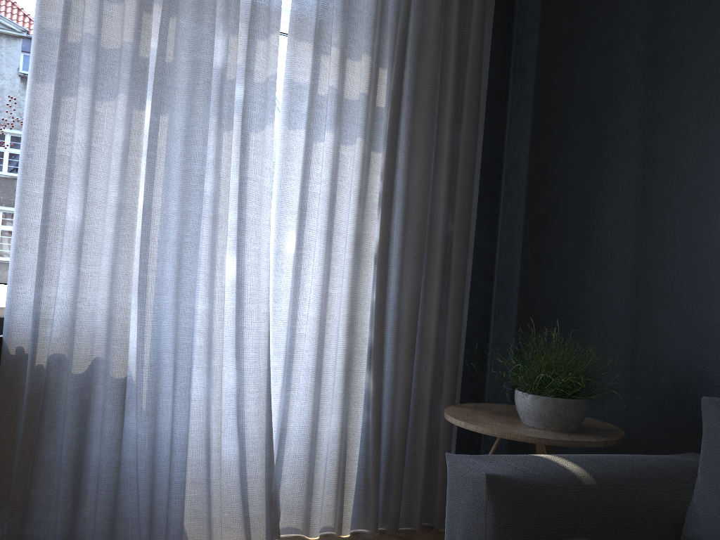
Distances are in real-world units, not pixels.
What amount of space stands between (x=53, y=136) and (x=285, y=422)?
1.32 meters

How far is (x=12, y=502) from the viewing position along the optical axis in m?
2.08

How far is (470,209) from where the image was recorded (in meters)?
2.77

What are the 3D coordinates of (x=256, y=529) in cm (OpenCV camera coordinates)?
(-39, 94, 235)

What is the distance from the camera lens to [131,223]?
2209mm

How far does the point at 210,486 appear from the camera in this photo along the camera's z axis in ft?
7.51

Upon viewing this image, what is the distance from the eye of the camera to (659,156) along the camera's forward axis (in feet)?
7.22

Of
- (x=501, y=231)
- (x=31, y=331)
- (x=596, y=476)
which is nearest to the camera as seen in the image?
(x=596, y=476)

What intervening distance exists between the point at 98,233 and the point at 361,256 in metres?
1.00

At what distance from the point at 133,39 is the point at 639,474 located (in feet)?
7.12

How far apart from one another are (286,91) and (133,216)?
0.78 meters

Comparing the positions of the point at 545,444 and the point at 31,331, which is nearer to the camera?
the point at 545,444

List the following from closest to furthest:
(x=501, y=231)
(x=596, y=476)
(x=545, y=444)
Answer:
1. (x=596, y=476)
2. (x=545, y=444)
3. (x=501, y=231)

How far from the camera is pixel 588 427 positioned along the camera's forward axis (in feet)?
6.80

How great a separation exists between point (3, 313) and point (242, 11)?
4.70ft

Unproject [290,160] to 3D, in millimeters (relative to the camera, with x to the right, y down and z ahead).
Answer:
(-277, -472, 2465)

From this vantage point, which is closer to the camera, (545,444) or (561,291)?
(545,444)

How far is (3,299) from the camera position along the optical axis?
7.97 feet

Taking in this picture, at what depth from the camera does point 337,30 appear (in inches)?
101

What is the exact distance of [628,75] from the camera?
7.76 ft

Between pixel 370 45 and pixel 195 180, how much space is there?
37.4 inches

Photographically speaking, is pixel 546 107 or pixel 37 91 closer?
pixel 37 91

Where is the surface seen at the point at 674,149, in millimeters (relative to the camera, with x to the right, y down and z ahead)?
(1082, -449, 2144)
